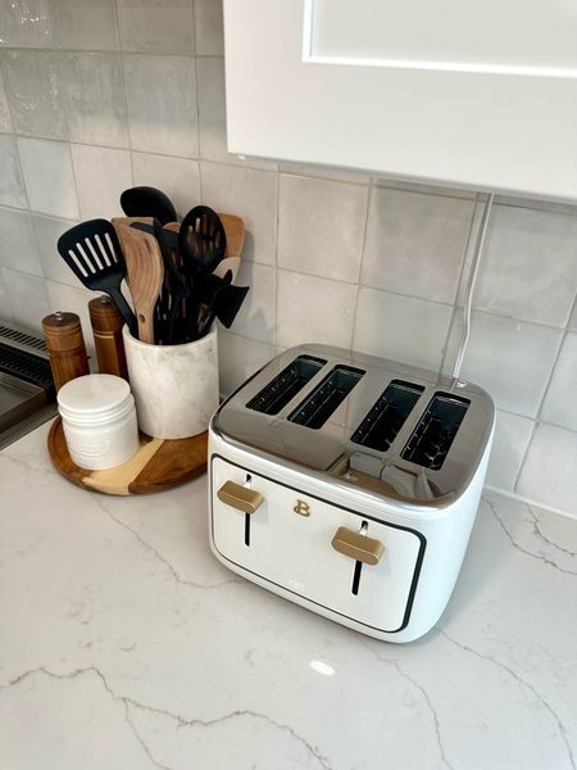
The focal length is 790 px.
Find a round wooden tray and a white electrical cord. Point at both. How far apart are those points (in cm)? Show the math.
Round wooden tray: at (137, 469), depth ≈ 122.1 cm
White electrical cord: at (472, 284), depth ≈ 109.7 cm
Offset across the image ≈ 55.7 cm
Depth offset = 122.1 - 109.7 = 12.4 cm
Total distance = √(offset across the image² + depth offset²) = √(55.7² + 12.4²) = 57.1 cm
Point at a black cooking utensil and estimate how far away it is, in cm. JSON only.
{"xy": [172, 280], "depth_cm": 115.6}
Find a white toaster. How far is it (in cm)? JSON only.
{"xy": [350, 487], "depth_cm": 91.3}
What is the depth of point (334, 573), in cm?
96.6
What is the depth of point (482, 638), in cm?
102.1
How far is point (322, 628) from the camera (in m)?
1.026
